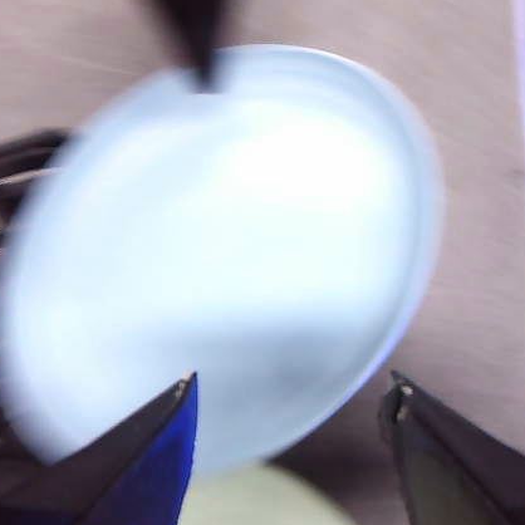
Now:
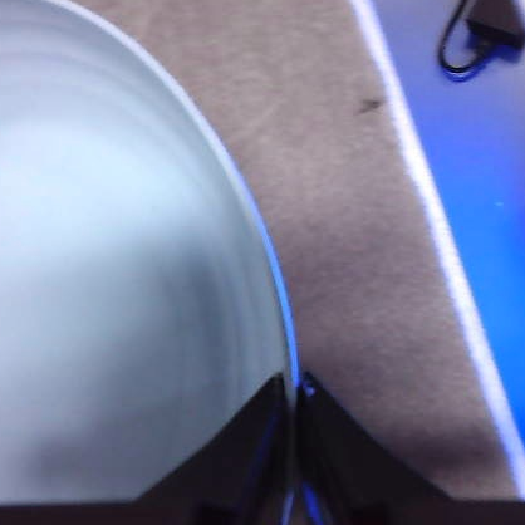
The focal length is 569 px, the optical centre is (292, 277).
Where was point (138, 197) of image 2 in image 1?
[354, 186]
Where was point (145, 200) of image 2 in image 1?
[358, 189]
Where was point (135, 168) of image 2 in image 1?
[358, 167]
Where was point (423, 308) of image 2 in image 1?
[522, 323]
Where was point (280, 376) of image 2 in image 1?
on the gripper
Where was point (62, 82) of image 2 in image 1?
[329, 102]
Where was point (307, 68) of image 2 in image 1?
[474, 137]
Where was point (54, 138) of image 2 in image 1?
[308, 136]
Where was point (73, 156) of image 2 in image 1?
[317, 150]
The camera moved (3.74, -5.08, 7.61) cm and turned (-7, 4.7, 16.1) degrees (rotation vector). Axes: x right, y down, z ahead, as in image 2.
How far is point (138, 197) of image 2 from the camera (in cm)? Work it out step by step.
In image 1: (354, 186)
Lens distortion: small
With the camera's turn undone = (354, 186) rotated by (7, -4.7, -16.1) degrees = (271, 107)
Disparity in x = 271 - 138 = 133 px
Pixels from centre = 271 - 292 = -21 px
Depth = (focal length · move right - pixels from centre · move ahead) / disparity = (569 · 3.74 - (-21) · 7.61) / 133 = (2128.06 - (-159.81)) / 133 = 2287.87 / 133 = 17.2 cm
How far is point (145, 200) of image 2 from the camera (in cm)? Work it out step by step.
In image 1: (358, 189)
Lens distortion: small
With the camera's turn undone = (358, 189) rotated by (7, -4.7, -16.1) degrees = (275, 109)
Disparity in x = 275 - 145 = 130 px
Pixels from centre = 275 - 292 = -17 px
Depth = (focal length · move right - pixels from centre · move ahead) / disparity = (569 · 3.74 - (-17) · 7.61) / 130 = (2128.06 - (-129.37)) / 130 = 2257.43 / 130 = 17.4 cm
